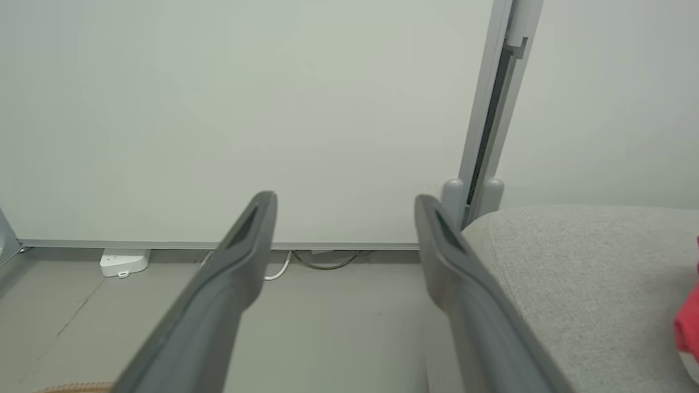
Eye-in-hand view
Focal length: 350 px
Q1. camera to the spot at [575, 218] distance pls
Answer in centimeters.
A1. 38.6

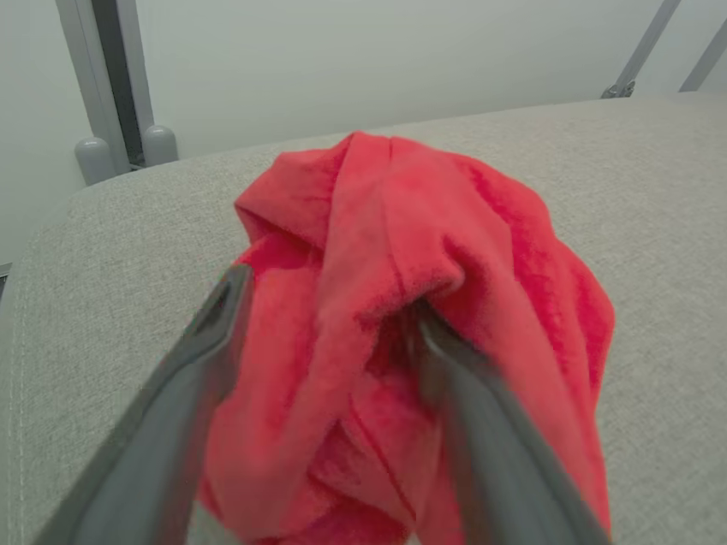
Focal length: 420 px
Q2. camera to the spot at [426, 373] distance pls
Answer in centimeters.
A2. 8.6

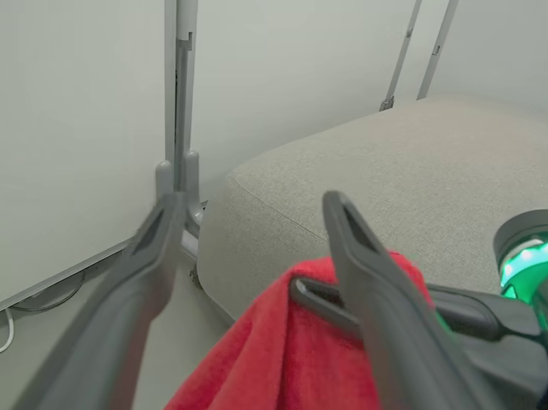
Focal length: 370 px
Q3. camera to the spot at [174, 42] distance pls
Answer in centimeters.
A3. 66.2

